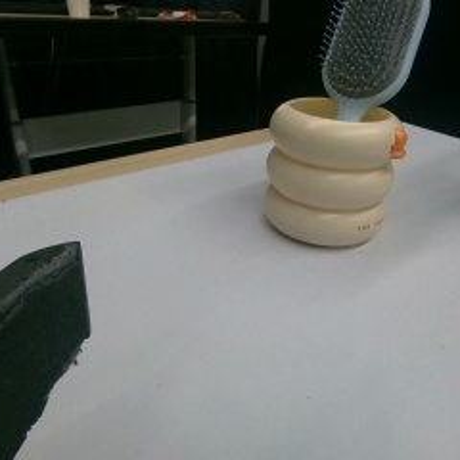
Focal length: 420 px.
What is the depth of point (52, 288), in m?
0.07
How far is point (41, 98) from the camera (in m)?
1.59
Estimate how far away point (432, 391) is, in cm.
21.7
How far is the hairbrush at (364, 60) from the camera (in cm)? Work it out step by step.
Actual span ≈ 6.8 cm
Opposite edges: (322, 60), (413, 60)
Span in the image = 413 − 322 = 91 px
Depth = focal length × actual span / span in the image = 420 × 6.8 / 91 = 31.4 cm
